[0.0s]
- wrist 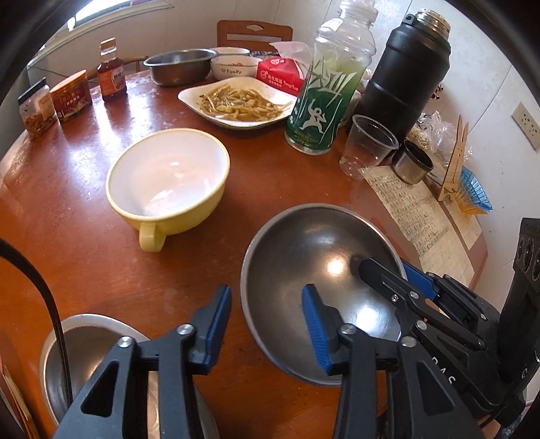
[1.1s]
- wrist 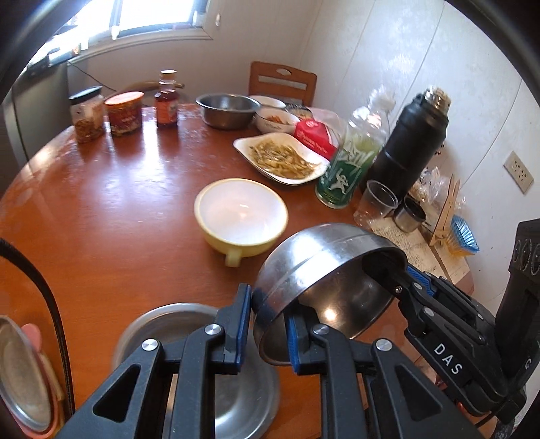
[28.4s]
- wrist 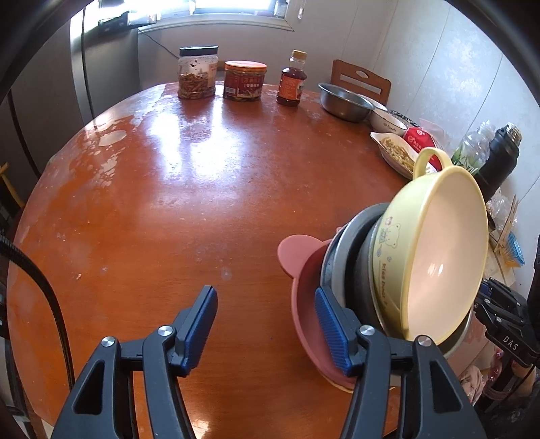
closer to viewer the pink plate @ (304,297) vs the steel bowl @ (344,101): The pink plate
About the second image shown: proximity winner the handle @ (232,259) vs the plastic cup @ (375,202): The handle
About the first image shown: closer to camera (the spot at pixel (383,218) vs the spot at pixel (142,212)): The spot at pixel (142,212)
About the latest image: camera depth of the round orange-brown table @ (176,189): 0.230m
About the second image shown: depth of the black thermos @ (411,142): 0.285m
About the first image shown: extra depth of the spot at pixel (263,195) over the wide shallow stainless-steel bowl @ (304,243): 0.072m
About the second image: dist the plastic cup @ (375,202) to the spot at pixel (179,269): 0.305m
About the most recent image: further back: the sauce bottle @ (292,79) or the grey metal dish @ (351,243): The sauce bottle
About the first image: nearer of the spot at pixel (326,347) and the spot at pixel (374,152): The spot at pixel (326,347)
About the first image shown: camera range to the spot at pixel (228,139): 0.253m
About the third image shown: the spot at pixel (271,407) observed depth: 0.123m
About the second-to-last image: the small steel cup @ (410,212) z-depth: 0.348m
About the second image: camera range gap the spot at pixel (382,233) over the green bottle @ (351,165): 0.068m
